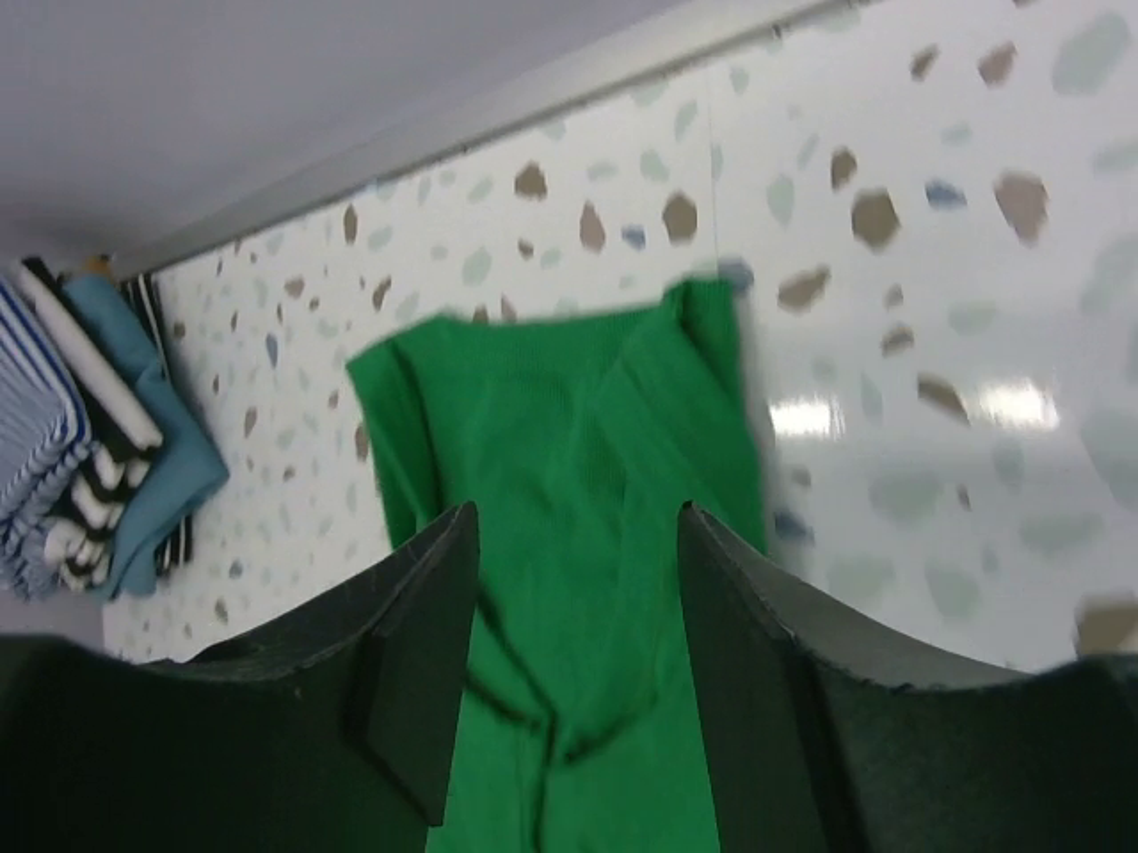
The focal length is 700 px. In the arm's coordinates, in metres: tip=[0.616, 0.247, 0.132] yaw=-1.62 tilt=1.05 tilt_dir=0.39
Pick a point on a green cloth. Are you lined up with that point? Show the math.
Green cloth: at (578, 427)
Going straight down, the gripper lands at: (781, 495)
Error right in the picture ≈ -0.081 m
Error up in the picture ≈ 0.025 m
Picture right, in the arm's axes = (cos(yaw), sin(yaw)) = (cos(-1.62), sin(-1.62)) = (-0.049, -0.999)
Picture up, in the arm's axes = (-sin(yaw), cos(yaw)) = (0.999, -0.049)
Move = error right * picture right + error up * picture up = -0.081 * (-0.049, -0.999) + 0.025 * (0.999, -0.049) = (0.029, 0.080) m
Goal = tip + move = (0.616, 0.247) + (0.029, 0.080) = (0.645, 0.327) m
Distance to move = sqrt(0.029^2 + 0.080^2) = 0.085 m
Lined up (within 0.02 m)? 0.085 >= 0.02, so no
